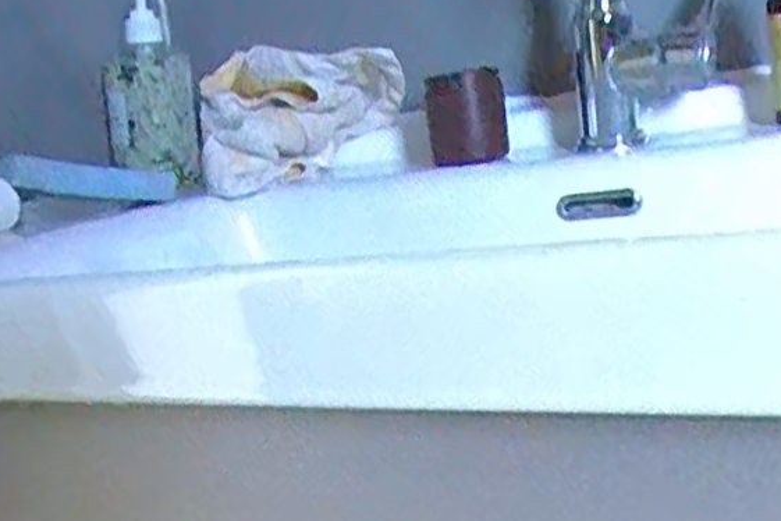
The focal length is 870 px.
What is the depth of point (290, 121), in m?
0.673
